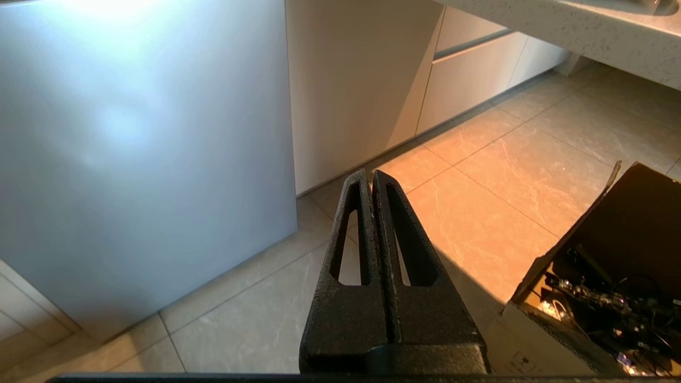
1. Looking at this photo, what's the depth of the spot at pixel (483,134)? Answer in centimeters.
163.0 centimetres
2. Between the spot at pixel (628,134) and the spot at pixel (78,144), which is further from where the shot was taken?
the spot at pixel (628,134)
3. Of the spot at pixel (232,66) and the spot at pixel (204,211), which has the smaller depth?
the spot at pixel (232,66)
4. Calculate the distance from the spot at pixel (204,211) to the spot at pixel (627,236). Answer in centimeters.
118.9 centimetres
